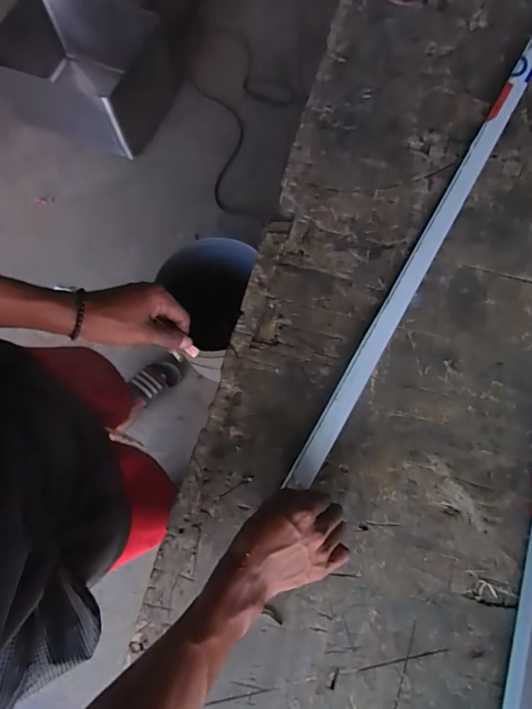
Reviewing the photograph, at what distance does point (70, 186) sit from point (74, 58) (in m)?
0.646

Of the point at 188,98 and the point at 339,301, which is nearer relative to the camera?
the point at 339,301

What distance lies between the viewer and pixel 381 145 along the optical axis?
677 millimetres

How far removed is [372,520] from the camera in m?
0.520

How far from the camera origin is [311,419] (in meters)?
0.553

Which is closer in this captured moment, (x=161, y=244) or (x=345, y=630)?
(x=345, y=630)

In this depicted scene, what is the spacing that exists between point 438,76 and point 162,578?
2.739 ft

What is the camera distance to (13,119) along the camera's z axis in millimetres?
1745

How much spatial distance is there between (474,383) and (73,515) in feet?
1.630

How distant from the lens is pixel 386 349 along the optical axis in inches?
22.98

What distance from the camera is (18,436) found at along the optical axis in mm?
363

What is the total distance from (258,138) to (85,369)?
1480 millimetres

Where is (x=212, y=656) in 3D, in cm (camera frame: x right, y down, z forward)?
(-4.7, 26.1, 37.0)

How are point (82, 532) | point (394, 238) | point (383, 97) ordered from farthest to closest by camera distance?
point (383, 97) → point (394, 238) → point (82, 532)

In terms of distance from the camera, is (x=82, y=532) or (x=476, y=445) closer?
(x=82, y=532)

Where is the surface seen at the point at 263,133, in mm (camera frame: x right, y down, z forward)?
(-15, -901, 1816)

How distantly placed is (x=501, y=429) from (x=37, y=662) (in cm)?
56.2

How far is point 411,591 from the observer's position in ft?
1.647

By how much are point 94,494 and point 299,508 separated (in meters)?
0.219

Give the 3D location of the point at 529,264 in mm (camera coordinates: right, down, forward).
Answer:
(364, -123, 623)

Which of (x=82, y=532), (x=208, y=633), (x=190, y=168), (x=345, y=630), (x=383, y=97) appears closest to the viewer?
(x=208, y=633)

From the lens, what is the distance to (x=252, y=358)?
1.894 feet

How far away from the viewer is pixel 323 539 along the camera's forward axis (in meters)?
0.436
